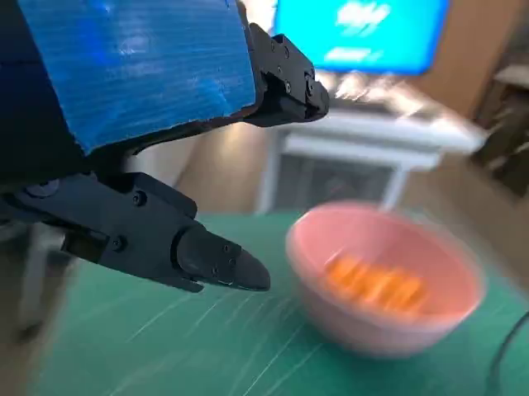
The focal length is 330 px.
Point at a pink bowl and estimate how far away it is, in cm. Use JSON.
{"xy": [377, 237], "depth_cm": 43.1}
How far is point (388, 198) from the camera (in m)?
1.43
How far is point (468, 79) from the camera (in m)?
2.68
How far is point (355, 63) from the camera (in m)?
1.10
